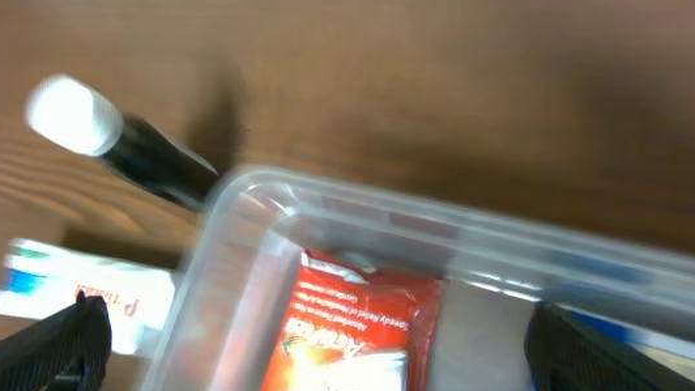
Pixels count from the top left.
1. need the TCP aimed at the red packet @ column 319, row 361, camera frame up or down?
The gripper should go down.
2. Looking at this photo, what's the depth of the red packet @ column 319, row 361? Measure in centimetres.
It's 18.4 centimetres away.
